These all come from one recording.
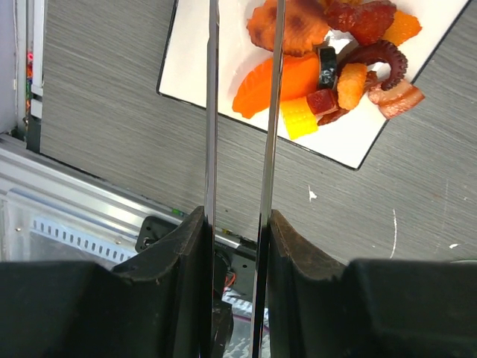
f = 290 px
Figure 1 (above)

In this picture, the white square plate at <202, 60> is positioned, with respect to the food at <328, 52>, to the left.
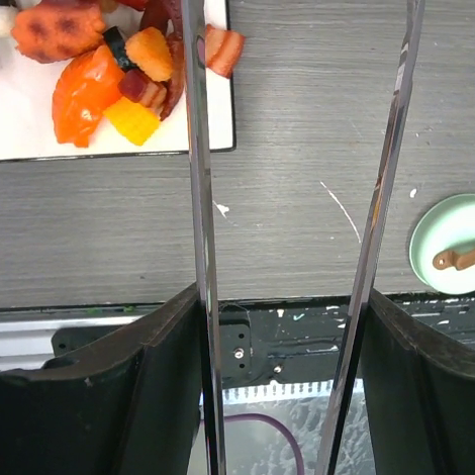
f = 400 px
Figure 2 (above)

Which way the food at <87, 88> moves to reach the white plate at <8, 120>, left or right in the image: left.
